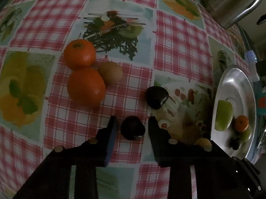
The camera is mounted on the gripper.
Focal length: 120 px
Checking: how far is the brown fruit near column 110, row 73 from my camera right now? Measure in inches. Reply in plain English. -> The estimated depth of the brown fruit near column 110, row 73 from the camera is 4.6 in.
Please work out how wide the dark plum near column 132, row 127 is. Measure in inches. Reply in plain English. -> Edge to edge, the dark plum near column 132, row 127 spans 1.0 in.
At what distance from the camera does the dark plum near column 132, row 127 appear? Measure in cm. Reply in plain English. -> The dark plum near column 132, row 127 is at a depth of 11.4 cm.
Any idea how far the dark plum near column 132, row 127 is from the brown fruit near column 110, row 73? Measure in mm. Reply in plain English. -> From the dark plum near column 132, row 127 to the brown fruit near column 110, row 73 it is 60 mm.
